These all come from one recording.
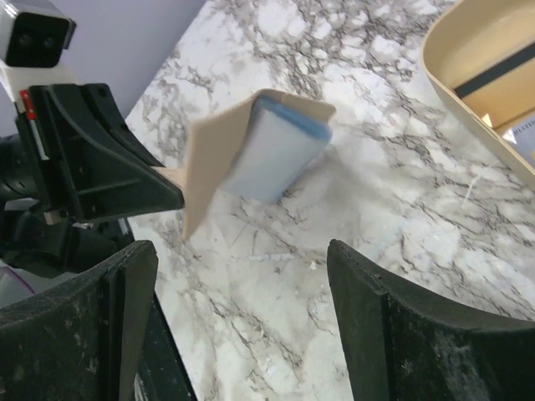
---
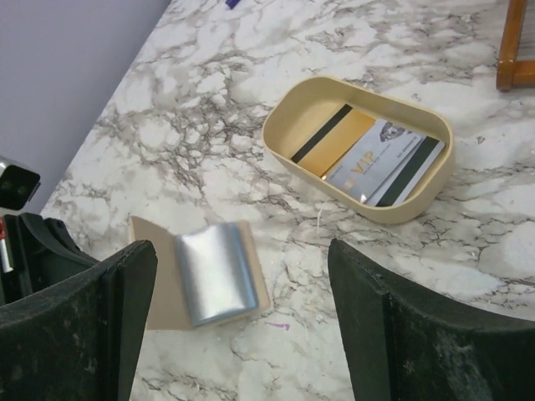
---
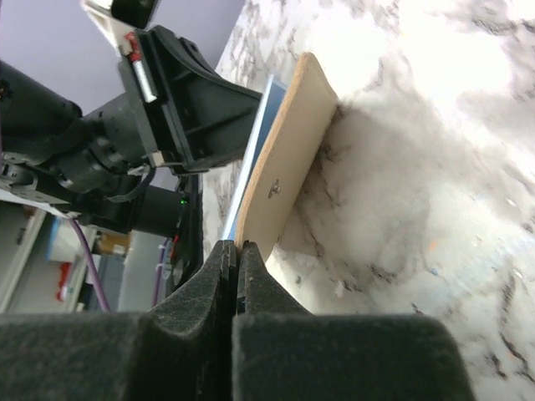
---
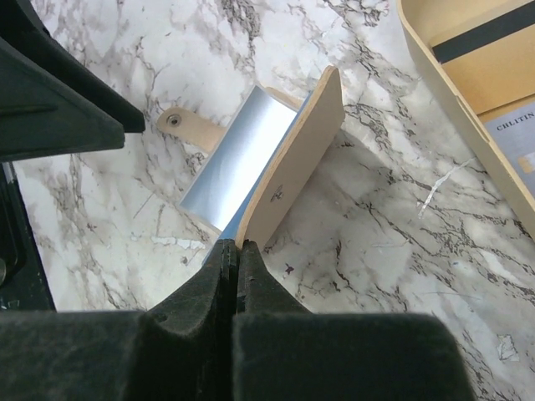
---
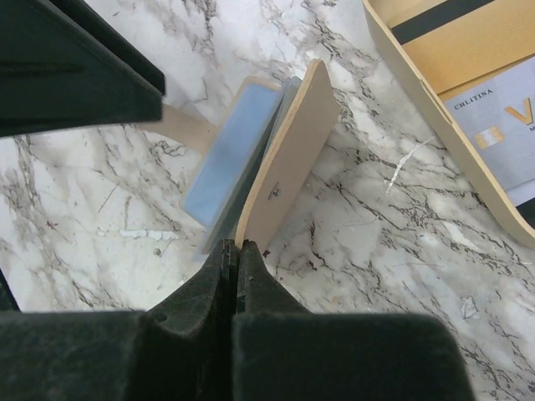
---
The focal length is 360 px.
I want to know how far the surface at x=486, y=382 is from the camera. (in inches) 7.1
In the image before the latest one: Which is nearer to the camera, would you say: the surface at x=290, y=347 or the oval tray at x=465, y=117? surface at x=290, y=347
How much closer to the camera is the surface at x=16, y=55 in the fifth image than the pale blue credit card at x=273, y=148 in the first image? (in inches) 5.6
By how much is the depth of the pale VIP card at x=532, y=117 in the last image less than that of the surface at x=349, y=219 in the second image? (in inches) 7.0
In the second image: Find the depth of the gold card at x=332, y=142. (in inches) 15.3
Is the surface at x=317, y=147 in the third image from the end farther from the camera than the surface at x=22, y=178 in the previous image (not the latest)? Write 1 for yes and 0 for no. 0
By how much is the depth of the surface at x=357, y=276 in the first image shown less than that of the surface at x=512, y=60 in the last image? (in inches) 3.0
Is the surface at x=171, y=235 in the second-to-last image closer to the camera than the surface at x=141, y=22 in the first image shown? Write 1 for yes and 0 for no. 1
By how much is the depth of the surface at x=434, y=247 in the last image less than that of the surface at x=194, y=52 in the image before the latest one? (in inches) 4.2
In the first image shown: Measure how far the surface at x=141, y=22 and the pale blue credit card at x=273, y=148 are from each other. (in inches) 19.6
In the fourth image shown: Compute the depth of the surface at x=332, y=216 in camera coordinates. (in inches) 8.7
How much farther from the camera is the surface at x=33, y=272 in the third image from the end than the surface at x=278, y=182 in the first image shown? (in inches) 75.3
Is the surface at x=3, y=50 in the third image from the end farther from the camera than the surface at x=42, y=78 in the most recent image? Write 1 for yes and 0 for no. 1
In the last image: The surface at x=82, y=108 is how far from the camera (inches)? 5.8
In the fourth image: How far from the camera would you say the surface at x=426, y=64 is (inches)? 7.2
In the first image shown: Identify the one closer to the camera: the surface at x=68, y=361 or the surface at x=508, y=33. surface at x=68, y=361
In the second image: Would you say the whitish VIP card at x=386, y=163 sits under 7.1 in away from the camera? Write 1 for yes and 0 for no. 0
